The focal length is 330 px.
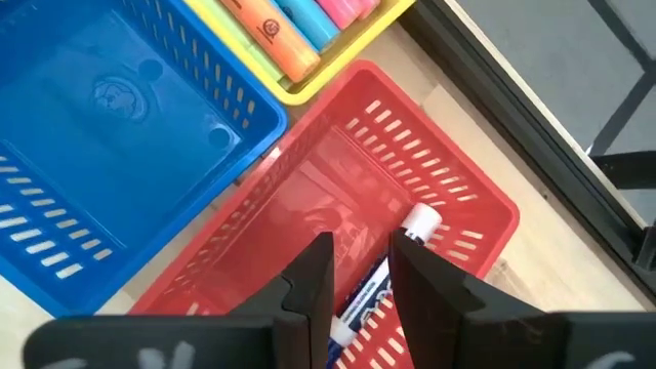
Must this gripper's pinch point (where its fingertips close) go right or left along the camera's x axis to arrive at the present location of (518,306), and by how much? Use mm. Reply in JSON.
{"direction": "right", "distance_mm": 24}

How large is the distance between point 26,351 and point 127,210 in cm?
15.4

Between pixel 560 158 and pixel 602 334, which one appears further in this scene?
pixel 560 158

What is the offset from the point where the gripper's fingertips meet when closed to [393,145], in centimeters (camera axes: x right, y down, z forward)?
(2.4, -4.1, 7.4)

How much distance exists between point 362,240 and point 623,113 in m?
1.712

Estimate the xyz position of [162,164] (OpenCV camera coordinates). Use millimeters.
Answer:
(-89, -12, 177)

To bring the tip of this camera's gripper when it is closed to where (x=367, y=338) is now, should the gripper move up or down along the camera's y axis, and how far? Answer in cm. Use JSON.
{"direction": "down", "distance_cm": 6.5}

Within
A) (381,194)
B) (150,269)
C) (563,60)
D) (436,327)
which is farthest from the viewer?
(563,60)

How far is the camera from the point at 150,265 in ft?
0.579

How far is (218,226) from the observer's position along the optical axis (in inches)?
5.16

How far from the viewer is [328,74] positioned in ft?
0.474

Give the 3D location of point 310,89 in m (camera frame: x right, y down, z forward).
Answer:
(-0.008, -0.041, 0.142)

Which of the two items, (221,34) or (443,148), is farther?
(443,148)

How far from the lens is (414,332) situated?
8.2 centimetres

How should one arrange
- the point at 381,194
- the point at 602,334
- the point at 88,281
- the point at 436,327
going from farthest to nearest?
the point at 381,194 > the point at 88,281 > the point at 436,327 > the point at 602,334

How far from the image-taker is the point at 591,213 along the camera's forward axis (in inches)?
9.22

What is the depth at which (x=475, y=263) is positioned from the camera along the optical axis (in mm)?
165

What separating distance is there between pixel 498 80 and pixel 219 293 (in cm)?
21.3

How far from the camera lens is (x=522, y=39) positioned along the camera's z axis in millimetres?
1268

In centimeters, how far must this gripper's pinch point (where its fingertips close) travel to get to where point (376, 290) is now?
8.8

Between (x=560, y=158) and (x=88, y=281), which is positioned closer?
(x=88, y=281)

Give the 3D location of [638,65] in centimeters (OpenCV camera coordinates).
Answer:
(130.9, -51.4, 140.2)

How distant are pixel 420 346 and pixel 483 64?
191 mm

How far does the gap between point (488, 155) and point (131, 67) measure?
22.6 centimetres

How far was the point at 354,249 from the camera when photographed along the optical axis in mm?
199

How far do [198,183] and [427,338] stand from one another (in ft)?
0.480

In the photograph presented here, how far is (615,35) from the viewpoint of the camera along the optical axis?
138.0cm
